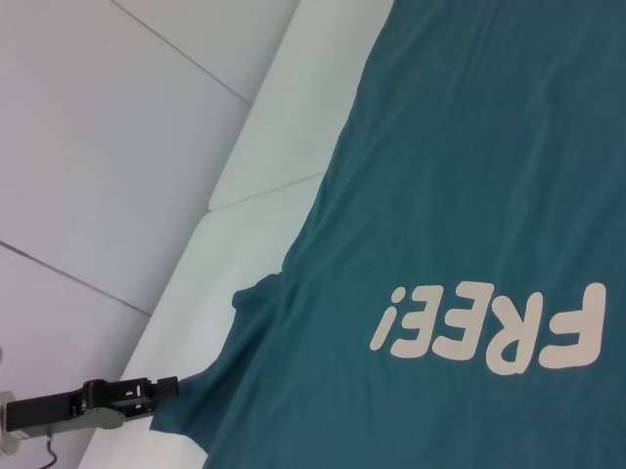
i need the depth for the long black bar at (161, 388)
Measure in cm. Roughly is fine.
Approx. 56 cm.
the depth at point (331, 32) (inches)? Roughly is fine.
Approx. 33 in.
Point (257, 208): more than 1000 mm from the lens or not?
No.
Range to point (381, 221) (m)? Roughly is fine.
Approx. 0.50 m.
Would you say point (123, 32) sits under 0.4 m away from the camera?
No.
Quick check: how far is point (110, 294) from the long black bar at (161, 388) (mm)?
Approx. 327 mm.
